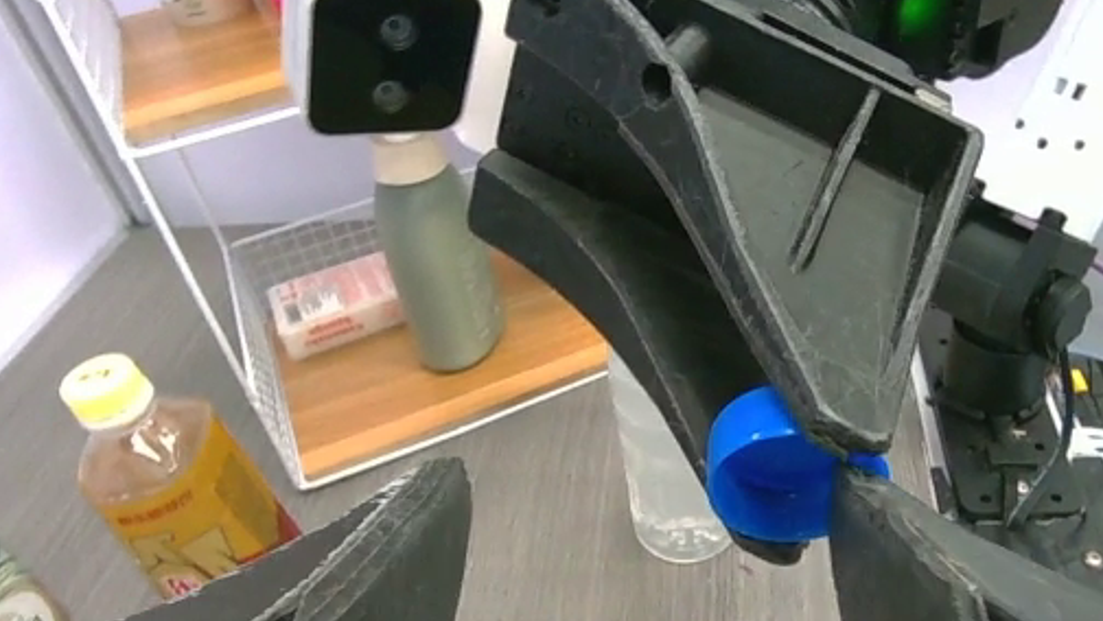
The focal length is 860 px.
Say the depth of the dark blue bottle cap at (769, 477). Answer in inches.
approx. 5.7 in
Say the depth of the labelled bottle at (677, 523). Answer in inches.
approx. 18.5 in
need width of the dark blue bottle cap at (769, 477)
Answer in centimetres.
approx. 2.1 cm
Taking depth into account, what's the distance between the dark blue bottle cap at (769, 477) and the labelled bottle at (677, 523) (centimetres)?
approx. 33.2 cm
